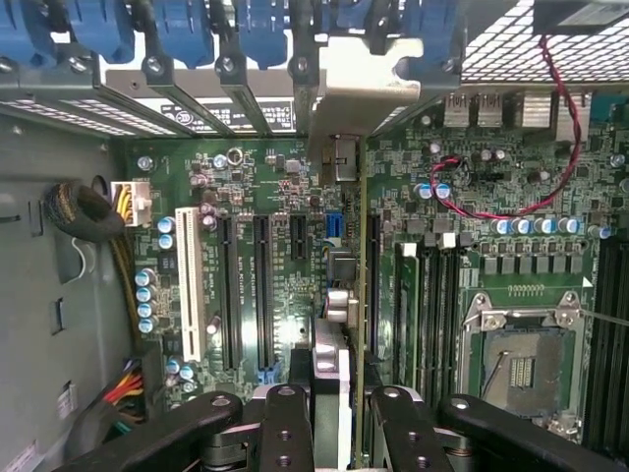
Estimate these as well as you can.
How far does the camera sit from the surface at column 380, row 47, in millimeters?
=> 100
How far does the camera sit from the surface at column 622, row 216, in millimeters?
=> 223
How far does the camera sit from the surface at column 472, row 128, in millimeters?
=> 217
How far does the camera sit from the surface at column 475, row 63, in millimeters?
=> 153
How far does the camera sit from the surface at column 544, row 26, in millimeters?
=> 89
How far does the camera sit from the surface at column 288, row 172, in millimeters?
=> 217
